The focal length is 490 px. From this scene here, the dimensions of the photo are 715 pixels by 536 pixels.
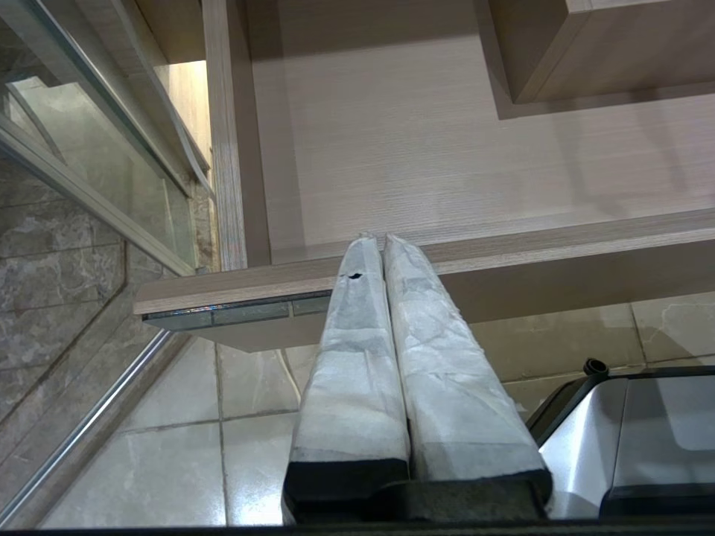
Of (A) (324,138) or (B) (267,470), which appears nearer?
(A) (324,138)

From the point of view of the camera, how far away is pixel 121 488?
52.4cm

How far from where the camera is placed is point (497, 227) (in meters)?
0.407

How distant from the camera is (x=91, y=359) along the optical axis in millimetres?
538

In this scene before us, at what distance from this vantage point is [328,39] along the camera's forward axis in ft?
1.430

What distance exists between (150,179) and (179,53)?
128 mm

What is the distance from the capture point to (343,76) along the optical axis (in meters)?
0.430

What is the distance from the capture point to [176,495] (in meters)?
0.529

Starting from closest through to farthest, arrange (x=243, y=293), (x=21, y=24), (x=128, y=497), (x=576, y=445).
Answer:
(x=243, y=293), (x=21, y=24), (x=576, y=445), (x=128, y=497)

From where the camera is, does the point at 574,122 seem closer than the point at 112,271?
Yes

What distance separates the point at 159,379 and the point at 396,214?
0.359 m

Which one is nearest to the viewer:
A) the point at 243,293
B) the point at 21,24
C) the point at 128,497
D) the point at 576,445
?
the point at 243,293

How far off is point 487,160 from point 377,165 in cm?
9.6

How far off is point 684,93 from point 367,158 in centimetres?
30.2

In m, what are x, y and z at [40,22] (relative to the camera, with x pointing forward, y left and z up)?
(0.319, 0.221, 0.171)

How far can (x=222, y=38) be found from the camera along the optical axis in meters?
0.315

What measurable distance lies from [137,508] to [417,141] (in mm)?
499

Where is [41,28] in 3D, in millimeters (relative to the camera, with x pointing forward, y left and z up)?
(320, 221, 167)

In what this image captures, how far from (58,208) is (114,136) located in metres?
0.249

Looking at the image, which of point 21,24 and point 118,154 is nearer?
point 21,24

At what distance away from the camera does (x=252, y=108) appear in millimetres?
388

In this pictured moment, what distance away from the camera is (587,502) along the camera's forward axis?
0.379 m

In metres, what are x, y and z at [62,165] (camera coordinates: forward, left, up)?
(0.308, 0.199, 0.069)
